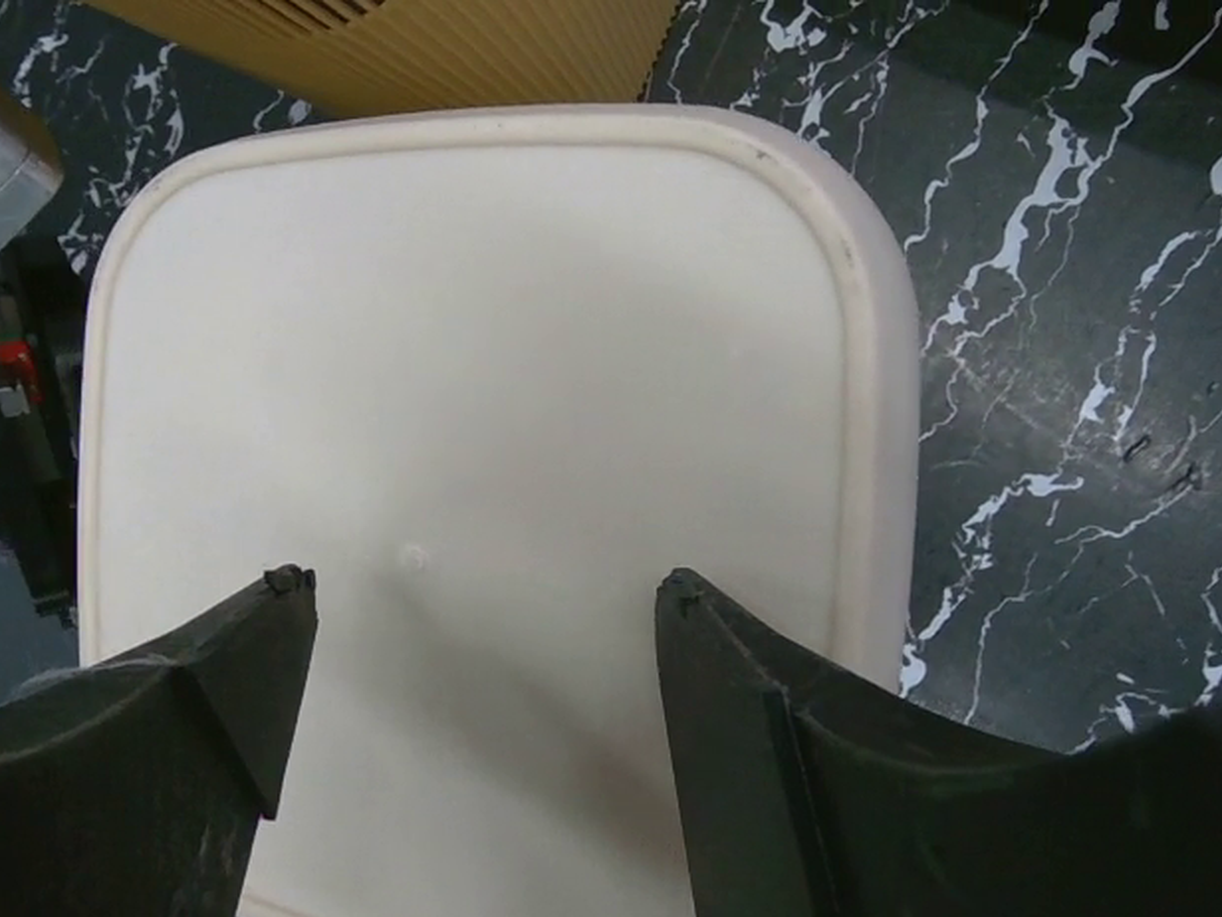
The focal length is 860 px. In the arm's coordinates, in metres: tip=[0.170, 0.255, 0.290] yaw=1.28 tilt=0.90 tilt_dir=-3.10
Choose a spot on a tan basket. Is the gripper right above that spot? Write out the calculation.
Tan basket: pixel (371, 58)
Where the gripper would land: (500, 579)
Offset right in the picture ≈ -0.078 m
Offset up in the picture ≈ 0.144 m
Picture right, in the arm's axes = (cos(yaw), sin(yaw)) = (cos(1.28), sin(1.28)) = (0.287, 0.958)
Picture up, in the arm's axes = (-sin(yaw), cos(yaw)) = (-0.958, 0.287)
Move = offset right × picture right + offset up × picture up = -0.078 × (0.287, 0.958) + 0.144 × (-0.958, 0.287) = (-0.160, -0.033) m
New position = tip + move = (0.170, 0.255) + (-0.160, -0.033) = (0.010, 0.222) m
Length of the move = √((-0.160)² + (-0.033)²) = 0.163 m
Lined up (within 0.02 m)? 0.163 ≥ 0.02, so no
